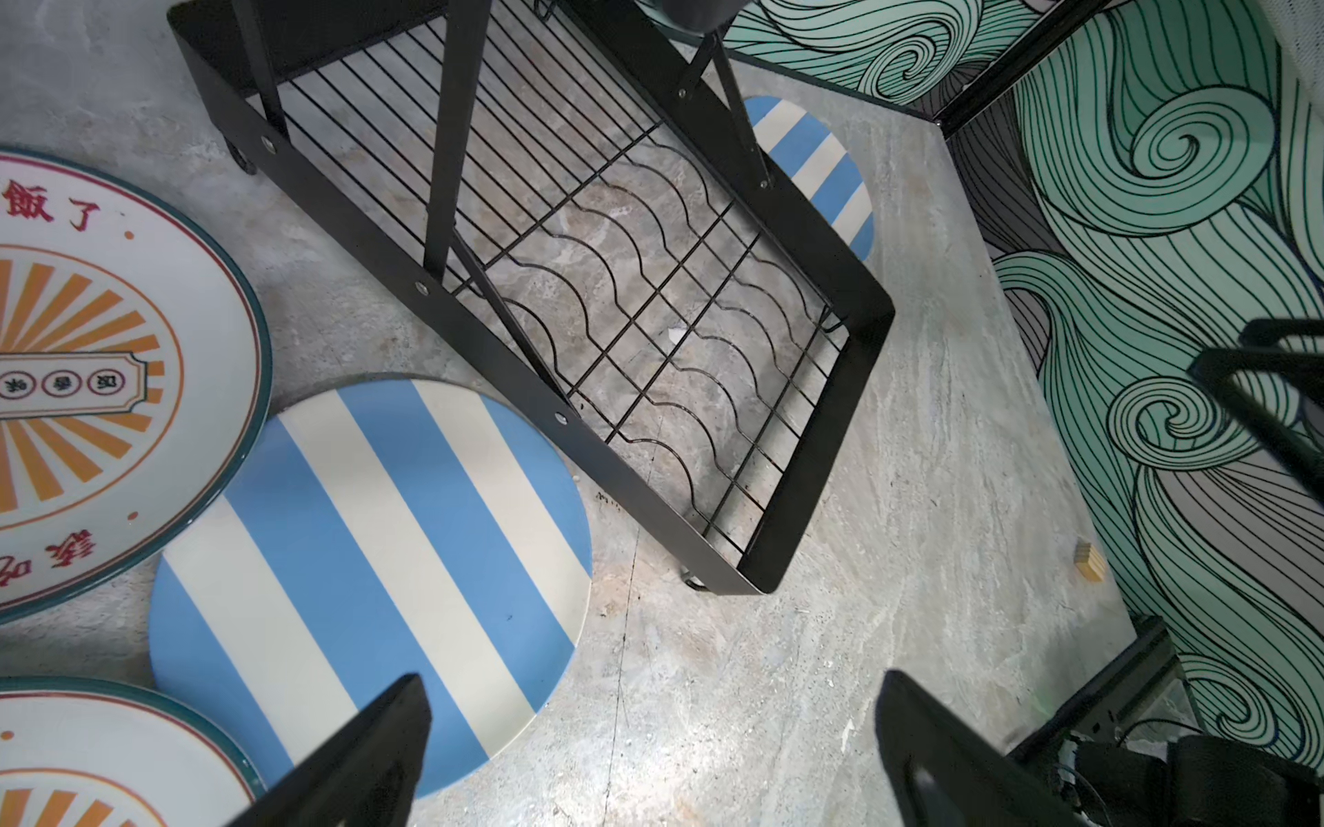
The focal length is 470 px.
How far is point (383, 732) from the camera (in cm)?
7.7
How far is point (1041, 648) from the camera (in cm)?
48.0
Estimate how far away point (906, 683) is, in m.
0.088
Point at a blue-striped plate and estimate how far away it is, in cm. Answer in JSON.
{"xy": [797, 142], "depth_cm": 51.6}
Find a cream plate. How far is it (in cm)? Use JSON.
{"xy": [135, 349], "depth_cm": 22.5}
